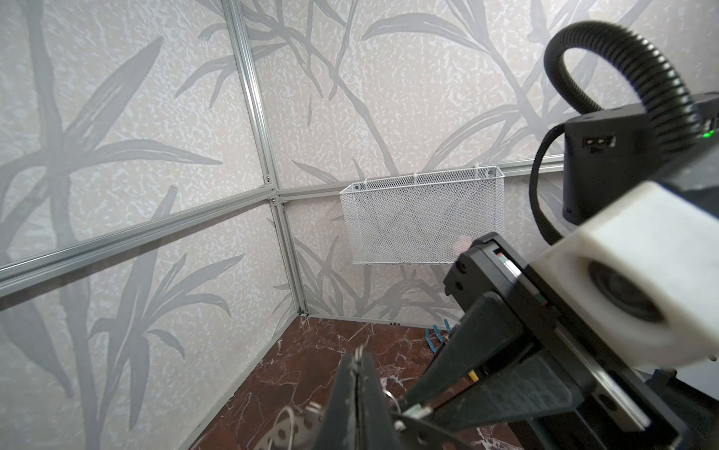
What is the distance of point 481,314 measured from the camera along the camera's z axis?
0.118 metres

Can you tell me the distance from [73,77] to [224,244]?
1.211ft

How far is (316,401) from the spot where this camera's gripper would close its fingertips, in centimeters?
52.7

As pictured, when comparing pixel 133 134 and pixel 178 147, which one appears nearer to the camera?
pixel 133 134

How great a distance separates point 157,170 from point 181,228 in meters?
0.117

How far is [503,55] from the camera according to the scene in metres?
0.519

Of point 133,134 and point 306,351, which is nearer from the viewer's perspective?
point 133,134

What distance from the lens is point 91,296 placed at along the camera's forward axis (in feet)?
1.295

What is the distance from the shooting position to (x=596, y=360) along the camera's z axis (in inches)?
4.21

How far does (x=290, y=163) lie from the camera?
74.8 cm

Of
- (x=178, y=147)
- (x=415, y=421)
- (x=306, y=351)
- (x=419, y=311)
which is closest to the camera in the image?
(x=415, y=421)

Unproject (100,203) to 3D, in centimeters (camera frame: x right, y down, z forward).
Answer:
(-42.0, -3.1, 40.9)

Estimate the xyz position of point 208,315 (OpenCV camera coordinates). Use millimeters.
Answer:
(-344, 195, 576)

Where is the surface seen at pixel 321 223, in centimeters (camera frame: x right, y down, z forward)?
(-11.2, -0.2, 77.4)

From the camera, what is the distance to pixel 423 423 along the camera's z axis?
101 mm

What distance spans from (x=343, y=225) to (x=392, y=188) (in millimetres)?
201

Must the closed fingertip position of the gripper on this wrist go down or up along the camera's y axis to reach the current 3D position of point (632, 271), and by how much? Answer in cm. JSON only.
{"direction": "up", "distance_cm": 4.1}

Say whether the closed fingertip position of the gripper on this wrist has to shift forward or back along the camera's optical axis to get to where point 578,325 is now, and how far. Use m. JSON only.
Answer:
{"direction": "forward", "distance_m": 0.018}

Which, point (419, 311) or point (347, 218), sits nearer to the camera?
point (347, 218)

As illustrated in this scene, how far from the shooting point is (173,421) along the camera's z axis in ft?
1.611

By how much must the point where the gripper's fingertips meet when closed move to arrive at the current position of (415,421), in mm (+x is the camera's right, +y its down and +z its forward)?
(24, 24, 8)

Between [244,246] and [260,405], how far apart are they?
1.161ft

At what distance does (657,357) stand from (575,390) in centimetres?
4.8

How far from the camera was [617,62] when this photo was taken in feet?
0.271

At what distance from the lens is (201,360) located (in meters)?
0.555

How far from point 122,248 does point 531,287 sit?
538 mm

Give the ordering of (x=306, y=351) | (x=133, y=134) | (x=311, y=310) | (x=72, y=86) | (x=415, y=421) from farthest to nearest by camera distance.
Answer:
(x=311, y=310) > (x=306, y=351) > (x=133, y=134) > (x=72, y=86) > (x=415, y=421)
